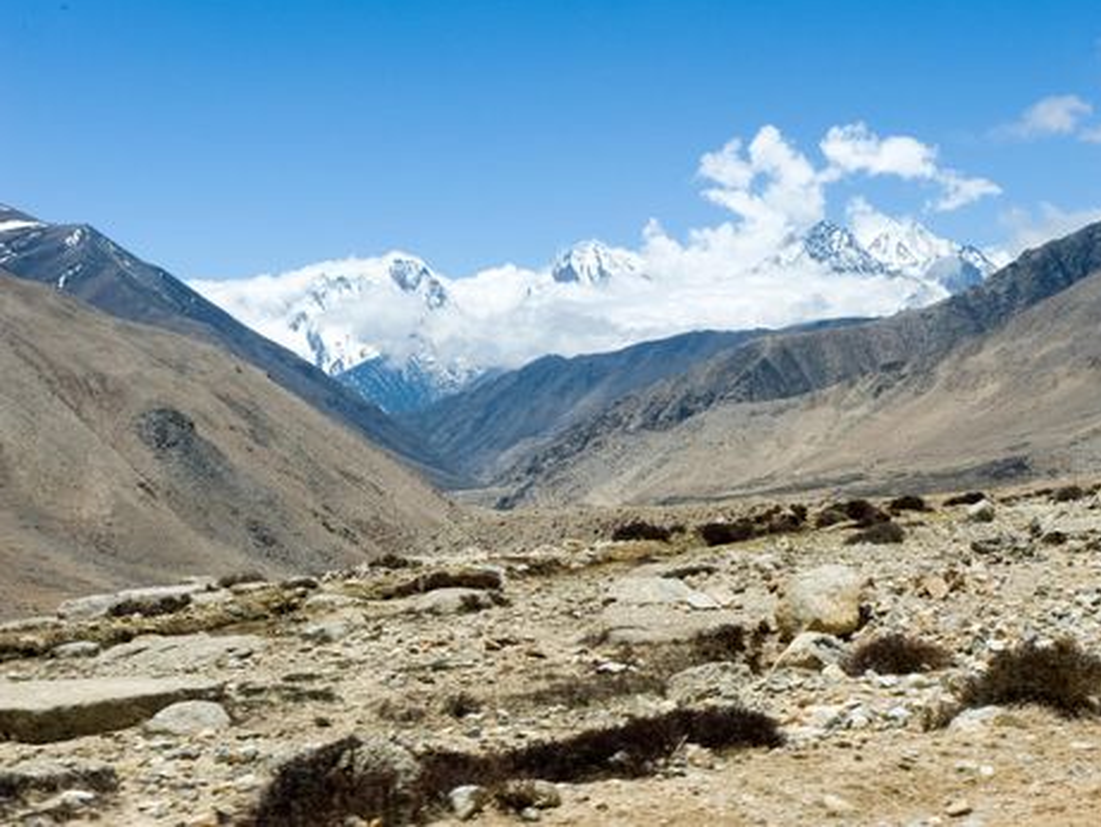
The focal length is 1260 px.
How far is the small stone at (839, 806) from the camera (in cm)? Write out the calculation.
Endpoints: (820, 799), (853, 811)
Physical size ≈ 33.1 cm
Size in the image = sqrt((853 - 820)^2 + (811 - 799)^2) = 35 px
Distance from the camera = focal length * physical size / size in the image = 1260 * 33.1 / 35 = 1191.6 cm
